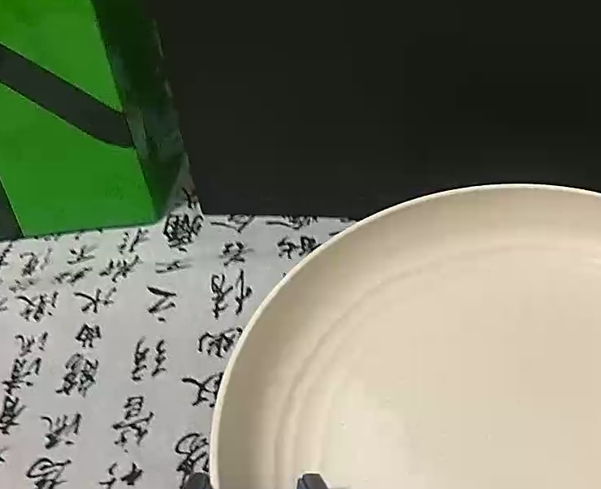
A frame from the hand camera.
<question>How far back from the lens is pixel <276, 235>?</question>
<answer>I'd estimate 13 inches.</answer>
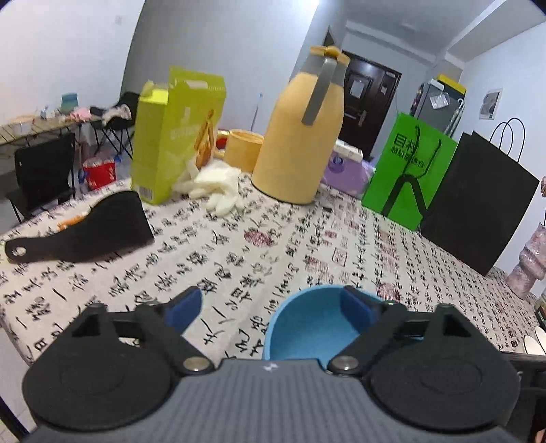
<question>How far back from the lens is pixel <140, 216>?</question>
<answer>I'd estimate 11 inches.</answer>
